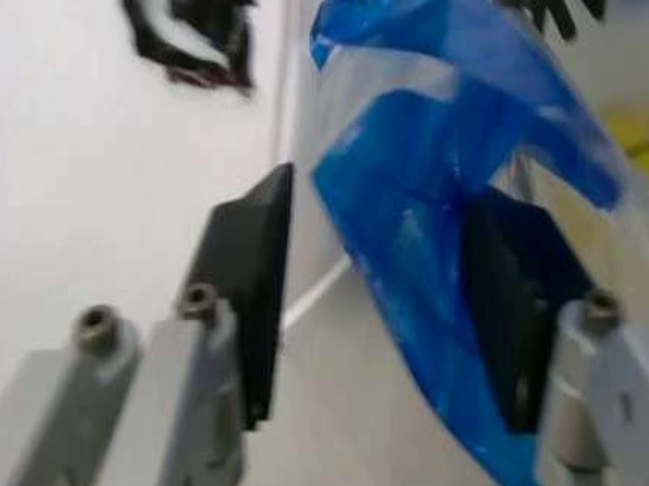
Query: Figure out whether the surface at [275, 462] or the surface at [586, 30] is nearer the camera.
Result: surface at [586, 30]
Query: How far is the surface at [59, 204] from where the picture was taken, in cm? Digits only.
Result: 23.2
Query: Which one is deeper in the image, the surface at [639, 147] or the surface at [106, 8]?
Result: surface at [639, 147]
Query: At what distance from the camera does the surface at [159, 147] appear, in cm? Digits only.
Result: 22.7
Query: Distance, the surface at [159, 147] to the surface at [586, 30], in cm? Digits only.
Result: 20.3
